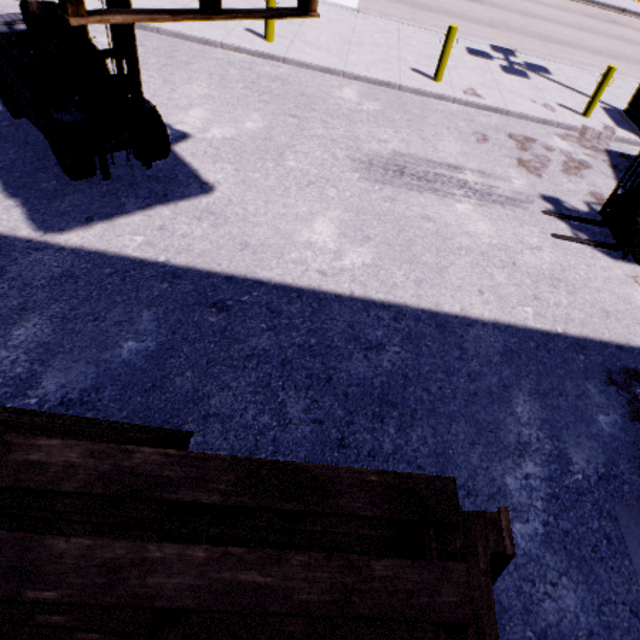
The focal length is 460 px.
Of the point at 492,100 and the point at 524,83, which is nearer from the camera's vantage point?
the point at 492,100

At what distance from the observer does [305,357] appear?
4.55 m

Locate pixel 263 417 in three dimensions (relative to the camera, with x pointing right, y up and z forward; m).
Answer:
(-0.46, -0.82, 4.09)

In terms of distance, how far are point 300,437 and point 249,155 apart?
456 cm

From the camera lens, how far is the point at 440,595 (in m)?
1.59

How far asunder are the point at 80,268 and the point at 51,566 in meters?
3.97

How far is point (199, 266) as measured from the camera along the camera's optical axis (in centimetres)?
517

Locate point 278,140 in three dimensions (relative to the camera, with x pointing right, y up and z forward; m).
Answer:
(-0.66, 2.93, 7.27)

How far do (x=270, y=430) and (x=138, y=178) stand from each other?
3.95 metres

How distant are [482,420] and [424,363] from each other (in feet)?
2.59

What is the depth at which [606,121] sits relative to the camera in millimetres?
10005

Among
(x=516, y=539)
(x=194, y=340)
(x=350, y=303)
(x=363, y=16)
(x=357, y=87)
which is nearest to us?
(x=516, y=539)

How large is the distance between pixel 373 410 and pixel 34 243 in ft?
12.8

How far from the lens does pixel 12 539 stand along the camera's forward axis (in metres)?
1.58

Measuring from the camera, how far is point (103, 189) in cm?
581

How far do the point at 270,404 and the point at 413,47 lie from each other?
11078mm

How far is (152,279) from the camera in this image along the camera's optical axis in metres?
4.96

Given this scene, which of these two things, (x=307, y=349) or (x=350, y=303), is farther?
(x=350, y=303)

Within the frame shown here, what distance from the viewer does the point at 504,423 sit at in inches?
171

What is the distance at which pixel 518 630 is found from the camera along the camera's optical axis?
10.7ft

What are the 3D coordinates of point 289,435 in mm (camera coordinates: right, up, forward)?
(-238, -965, 4008)

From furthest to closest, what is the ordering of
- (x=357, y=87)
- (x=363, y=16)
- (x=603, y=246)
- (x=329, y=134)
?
(x=363, y=16) > (x=357, y=87) > (x=329, y=134) > (x=603, y=246)
